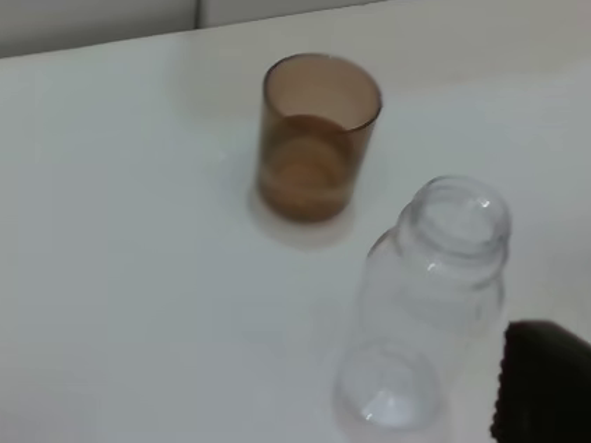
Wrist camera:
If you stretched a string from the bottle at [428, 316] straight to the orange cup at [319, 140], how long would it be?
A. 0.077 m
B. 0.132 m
B
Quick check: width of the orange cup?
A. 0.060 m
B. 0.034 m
A
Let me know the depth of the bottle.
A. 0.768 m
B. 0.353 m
B
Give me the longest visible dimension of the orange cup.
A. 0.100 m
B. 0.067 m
A
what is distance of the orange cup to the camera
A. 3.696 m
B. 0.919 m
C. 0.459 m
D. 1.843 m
C
